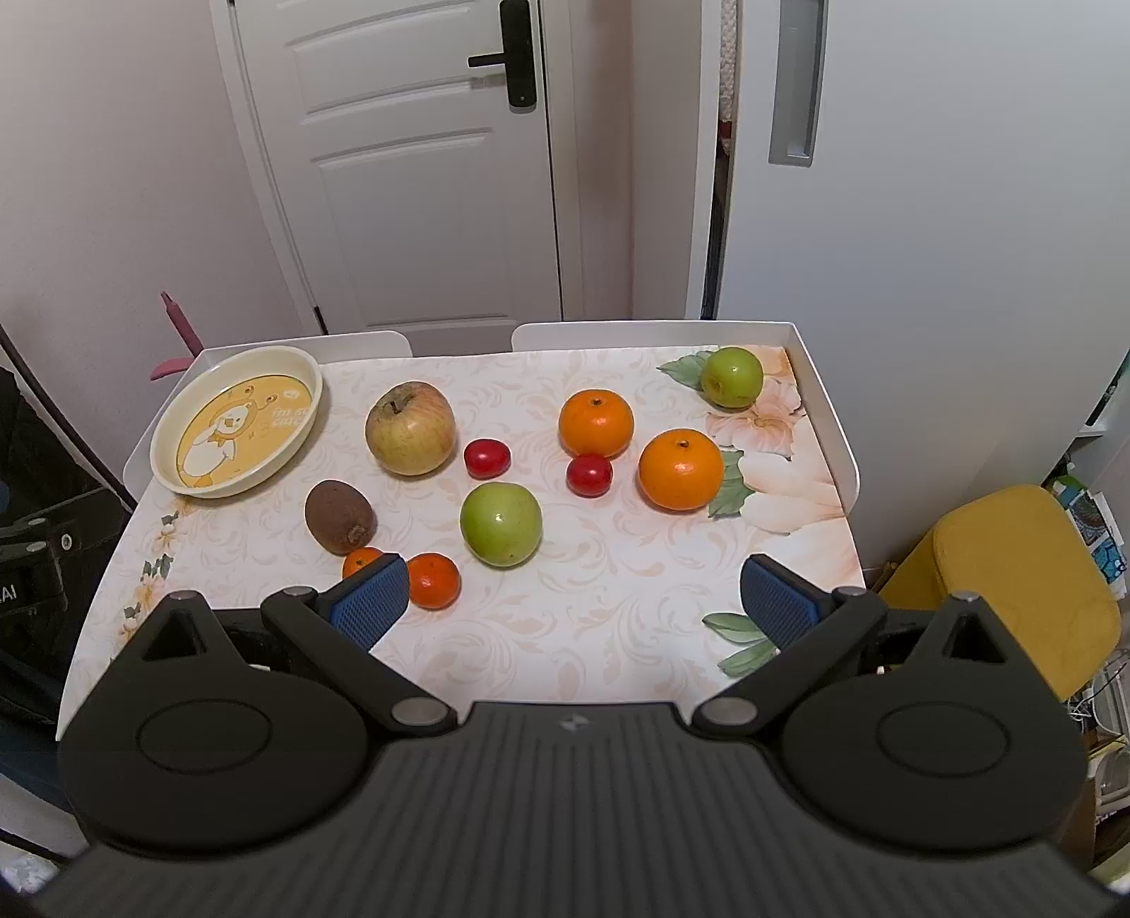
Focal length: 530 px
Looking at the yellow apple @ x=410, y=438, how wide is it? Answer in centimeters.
I'd estimate 7.1 centimeters.
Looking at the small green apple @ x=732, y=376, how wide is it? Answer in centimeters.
I'd estimate 5.6 centimeters.
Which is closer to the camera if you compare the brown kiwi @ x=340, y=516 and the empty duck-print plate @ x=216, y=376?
The brown kiwi, it seems.
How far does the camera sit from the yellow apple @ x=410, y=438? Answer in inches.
Depth: 14.8 inches.
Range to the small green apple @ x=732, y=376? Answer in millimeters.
It's 423 millimeters away.
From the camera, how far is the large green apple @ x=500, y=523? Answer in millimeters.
I'd estimate 329 millimeters.
